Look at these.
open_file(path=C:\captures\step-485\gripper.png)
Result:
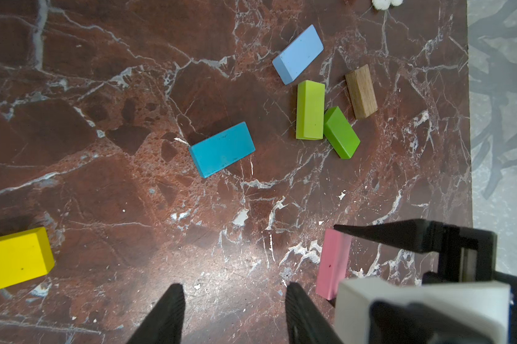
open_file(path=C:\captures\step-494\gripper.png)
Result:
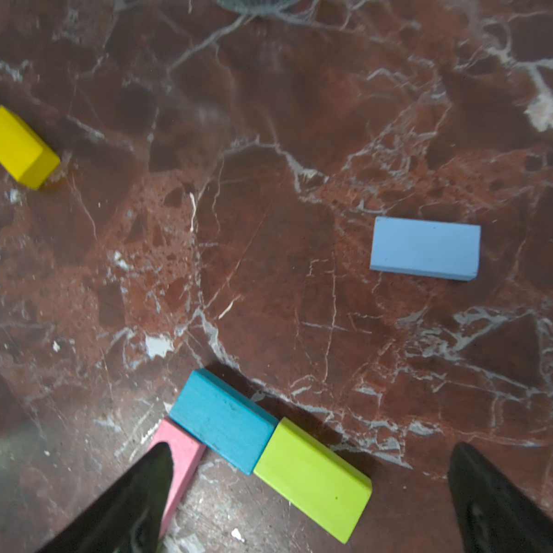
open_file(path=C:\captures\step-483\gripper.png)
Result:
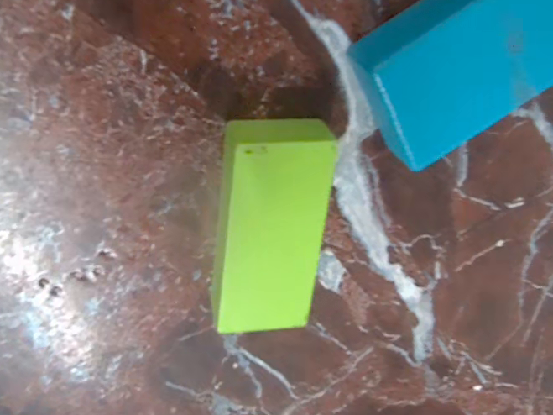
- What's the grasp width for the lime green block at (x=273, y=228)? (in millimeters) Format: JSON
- {"estimate_mm": 26}
